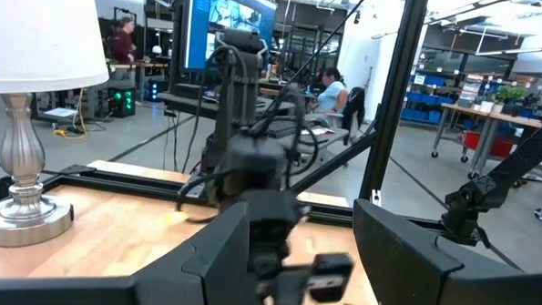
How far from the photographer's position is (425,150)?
543.4 centimetres

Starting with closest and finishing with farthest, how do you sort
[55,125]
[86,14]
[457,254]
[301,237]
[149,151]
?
[457,254] → [86,14] → [301,237] → [149,151] → [55,125]

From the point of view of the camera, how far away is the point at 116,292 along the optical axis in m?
0.04

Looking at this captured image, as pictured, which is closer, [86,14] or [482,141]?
[86,14]

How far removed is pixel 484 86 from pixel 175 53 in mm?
4998

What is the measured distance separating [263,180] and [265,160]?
0.02 meters

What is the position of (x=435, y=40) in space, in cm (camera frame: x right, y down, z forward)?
(316.4, -214.8, 565.6)

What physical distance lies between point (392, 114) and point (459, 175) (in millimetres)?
4666

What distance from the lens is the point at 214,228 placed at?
8.1cm

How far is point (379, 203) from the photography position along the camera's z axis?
25.76 inches

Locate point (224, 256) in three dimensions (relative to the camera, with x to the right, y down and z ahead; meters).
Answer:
(-0.011, 0.025, 0.071)

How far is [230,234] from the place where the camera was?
0.253 feet

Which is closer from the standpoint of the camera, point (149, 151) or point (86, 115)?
point (149, 151)

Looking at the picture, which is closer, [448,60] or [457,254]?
[457,254]

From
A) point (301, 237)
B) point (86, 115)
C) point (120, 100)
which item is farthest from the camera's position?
point (120, 100)

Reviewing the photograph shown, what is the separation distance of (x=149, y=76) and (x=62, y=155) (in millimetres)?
3088

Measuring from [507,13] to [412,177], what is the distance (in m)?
3.57

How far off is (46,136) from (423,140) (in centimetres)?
631.6

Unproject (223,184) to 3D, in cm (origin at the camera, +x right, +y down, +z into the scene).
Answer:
(-5.4, 3.7, 33.7)

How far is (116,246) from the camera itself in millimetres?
511

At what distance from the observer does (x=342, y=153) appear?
0.66 m

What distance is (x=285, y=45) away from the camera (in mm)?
5504

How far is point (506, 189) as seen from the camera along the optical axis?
0.63 m
